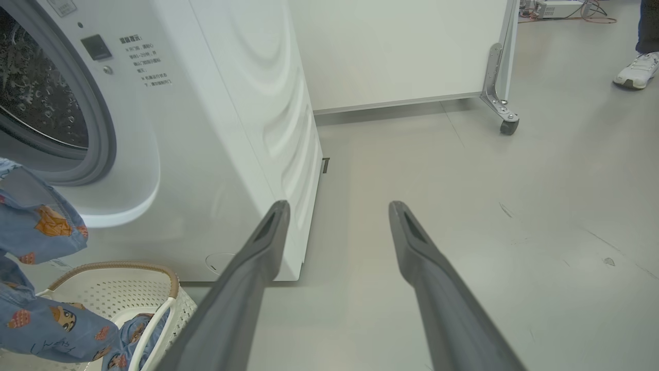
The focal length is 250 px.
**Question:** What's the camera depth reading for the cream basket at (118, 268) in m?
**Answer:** around 0.462 m

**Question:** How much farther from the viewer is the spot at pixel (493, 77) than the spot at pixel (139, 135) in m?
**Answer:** around 0.532 m

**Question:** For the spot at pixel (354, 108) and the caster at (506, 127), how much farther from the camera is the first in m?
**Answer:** around 0.196 m

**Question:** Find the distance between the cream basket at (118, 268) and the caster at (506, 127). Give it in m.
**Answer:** around 1.065 m

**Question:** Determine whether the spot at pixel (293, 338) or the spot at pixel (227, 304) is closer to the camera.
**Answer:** the spot at pixel (227, 304)

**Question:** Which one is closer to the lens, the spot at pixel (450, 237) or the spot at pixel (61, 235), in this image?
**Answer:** the spot at pixel (61, 235)

